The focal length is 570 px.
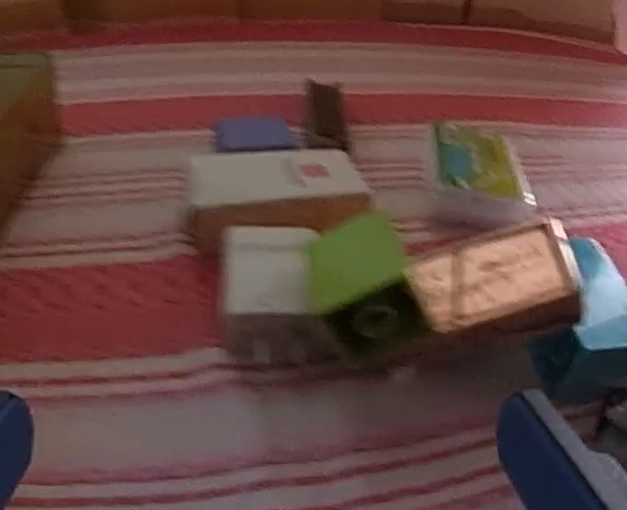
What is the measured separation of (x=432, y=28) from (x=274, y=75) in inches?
9.42

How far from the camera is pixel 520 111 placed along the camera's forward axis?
16.39 inches

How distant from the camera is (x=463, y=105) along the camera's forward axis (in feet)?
1.350

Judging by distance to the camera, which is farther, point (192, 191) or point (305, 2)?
point (305, 2)

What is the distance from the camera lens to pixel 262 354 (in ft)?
0.636

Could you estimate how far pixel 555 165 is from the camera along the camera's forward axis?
35.3 centimetres

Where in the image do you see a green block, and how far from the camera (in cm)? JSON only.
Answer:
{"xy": [358, 265], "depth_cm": 17.6}

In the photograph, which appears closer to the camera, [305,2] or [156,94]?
[156,94]

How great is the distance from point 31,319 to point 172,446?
8.1 cm

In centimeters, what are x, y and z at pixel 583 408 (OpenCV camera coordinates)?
(10.6, 6.0, 19.5)

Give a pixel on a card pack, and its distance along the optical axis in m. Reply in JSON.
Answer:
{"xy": [472, 168], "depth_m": 0.281}

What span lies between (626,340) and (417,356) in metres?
0.080

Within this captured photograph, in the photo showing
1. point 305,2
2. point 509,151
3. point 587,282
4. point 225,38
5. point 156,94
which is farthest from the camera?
point 305,2

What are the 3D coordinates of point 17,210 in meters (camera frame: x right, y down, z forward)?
(-0.147, -0.022, 0.252)

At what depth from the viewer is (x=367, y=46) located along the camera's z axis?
0.493 m

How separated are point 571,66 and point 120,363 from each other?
0.561 meters

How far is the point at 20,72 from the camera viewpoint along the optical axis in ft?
0.929

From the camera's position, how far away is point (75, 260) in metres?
0.229

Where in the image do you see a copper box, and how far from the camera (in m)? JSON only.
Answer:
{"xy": [490, 276], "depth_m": 0.184}

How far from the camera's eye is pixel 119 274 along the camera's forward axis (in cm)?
22.6
